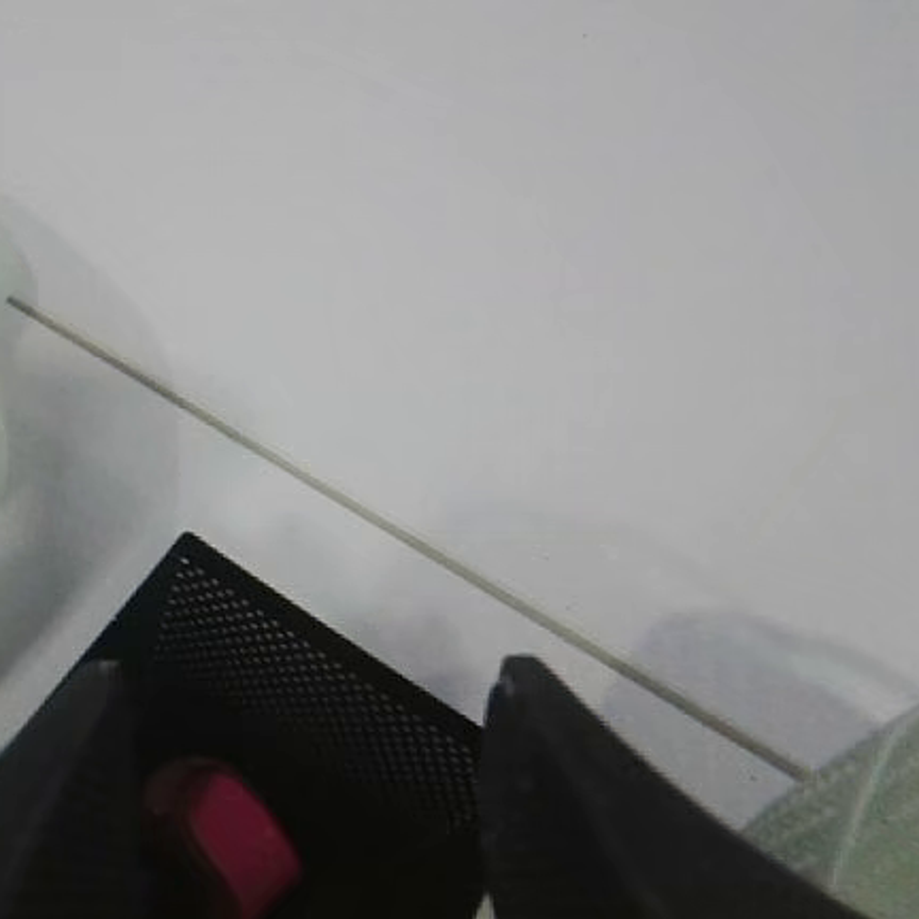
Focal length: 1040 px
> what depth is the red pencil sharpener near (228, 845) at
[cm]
Approximately 21.6cm.
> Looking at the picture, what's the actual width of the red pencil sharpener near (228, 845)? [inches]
Around 0.8in across.
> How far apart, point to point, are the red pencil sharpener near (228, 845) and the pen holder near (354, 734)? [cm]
About 4.9cm apart.
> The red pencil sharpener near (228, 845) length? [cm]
Roughly 3.6cm.
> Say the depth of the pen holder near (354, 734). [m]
Depth: 0.187m.
